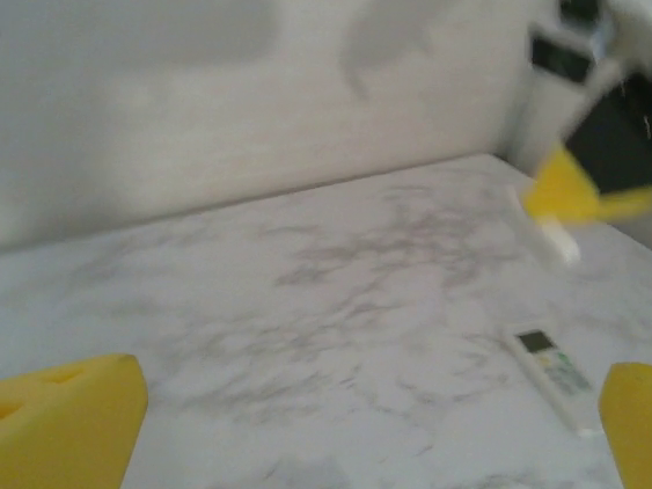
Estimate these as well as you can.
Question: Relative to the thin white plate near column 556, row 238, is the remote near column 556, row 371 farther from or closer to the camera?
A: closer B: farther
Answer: B: farther

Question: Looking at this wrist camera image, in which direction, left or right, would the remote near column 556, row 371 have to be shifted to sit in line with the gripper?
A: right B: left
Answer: B: left

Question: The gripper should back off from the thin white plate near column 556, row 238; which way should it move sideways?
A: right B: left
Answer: B: left

